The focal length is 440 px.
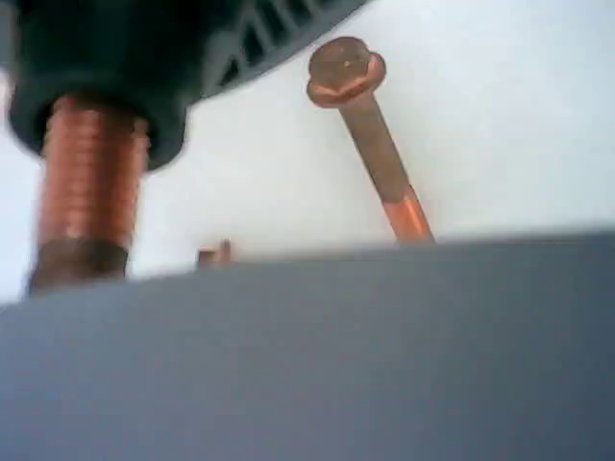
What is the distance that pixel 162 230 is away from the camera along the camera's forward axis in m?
0.308

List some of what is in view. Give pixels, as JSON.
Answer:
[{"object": "black sleeve", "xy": [97, 78]}, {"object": "copper threaded shaft", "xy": [91, 183]}]
